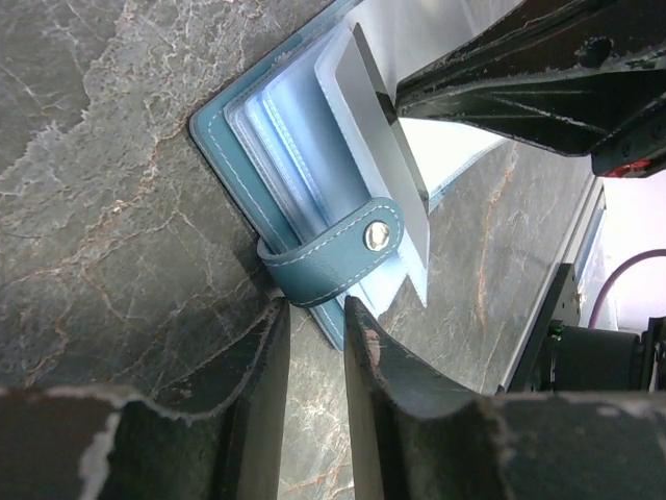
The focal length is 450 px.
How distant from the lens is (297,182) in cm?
13.9

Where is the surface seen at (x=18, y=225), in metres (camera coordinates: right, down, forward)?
(-0.068, -0.005, 0.094)

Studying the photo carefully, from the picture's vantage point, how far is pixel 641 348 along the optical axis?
13.05 inches

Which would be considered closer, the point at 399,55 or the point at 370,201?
the point at 370,201

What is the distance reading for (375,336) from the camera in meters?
0.106

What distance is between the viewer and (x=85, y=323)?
0.105m

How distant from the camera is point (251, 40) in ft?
0.462

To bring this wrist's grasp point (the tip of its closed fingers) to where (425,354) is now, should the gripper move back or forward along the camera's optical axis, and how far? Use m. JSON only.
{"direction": "forward", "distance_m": 0.082}

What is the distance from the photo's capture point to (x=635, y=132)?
157 millimetres

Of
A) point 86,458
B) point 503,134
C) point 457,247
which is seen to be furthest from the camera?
point 457,247

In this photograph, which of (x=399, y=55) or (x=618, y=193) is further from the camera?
(x=618, y=193)

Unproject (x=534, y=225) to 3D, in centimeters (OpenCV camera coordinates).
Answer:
(16.2, -2.0, 36.6)

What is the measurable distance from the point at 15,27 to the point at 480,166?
24.6cm

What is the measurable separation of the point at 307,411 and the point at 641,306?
0.644 m

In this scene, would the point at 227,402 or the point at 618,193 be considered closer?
the point at 227,402

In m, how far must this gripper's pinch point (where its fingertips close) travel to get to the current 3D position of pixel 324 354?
0.030

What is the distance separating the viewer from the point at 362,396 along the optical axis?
0.087m

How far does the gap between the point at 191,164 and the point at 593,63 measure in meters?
0.120

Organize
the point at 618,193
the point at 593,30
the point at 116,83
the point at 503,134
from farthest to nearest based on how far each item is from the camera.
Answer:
the point at 618,193 > the point at 503,134 > the point at 593,30 > the point at 116,83

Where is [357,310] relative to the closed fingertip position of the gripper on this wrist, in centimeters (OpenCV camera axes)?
(1.3, -0.2, -2.3)

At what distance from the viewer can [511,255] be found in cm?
32.5

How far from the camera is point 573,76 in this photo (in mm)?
138

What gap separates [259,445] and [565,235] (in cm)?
43.4

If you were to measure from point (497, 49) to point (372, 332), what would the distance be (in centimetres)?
11.2

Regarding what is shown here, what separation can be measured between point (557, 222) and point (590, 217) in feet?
0.459

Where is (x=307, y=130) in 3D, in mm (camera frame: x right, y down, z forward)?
(-8, -37, 138)

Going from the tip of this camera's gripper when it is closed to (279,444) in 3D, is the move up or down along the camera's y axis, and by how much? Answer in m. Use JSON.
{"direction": "down", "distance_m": 0.031}
